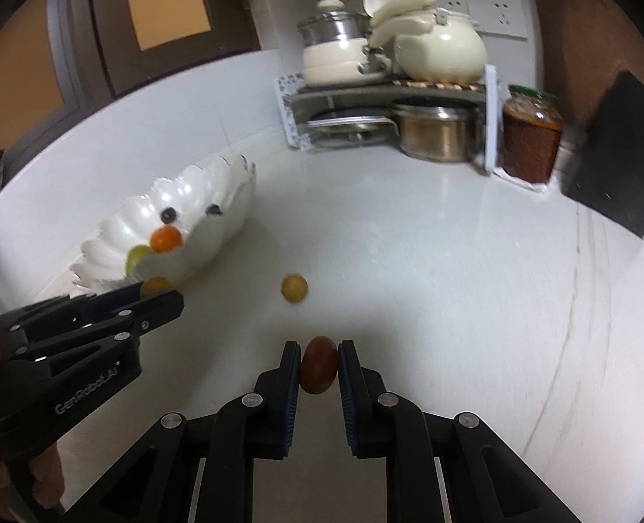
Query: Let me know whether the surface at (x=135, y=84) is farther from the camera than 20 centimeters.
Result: Yes.
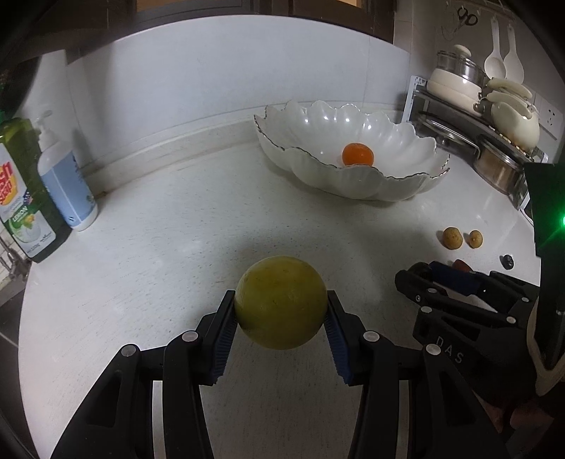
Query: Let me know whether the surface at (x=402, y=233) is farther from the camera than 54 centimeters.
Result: No.
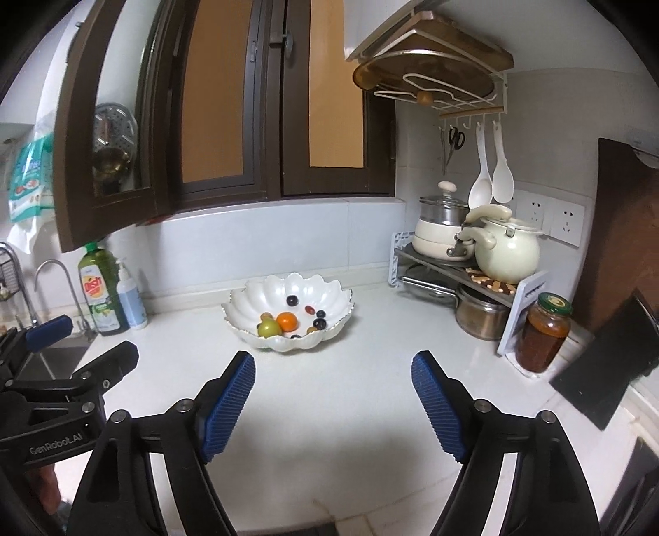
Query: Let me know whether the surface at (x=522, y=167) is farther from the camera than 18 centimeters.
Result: Yes.
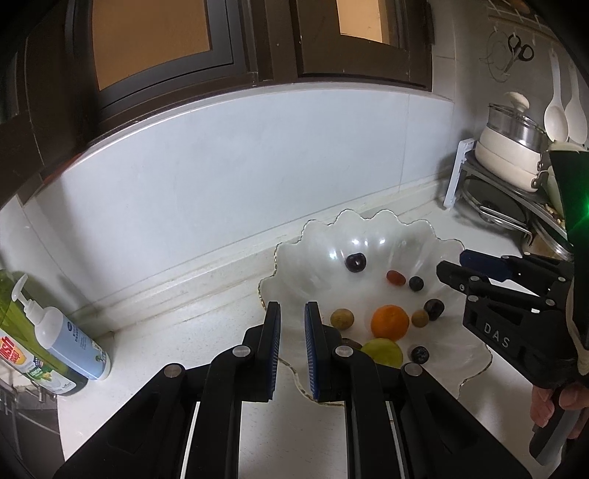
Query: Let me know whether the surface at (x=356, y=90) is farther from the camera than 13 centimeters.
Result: Yes.
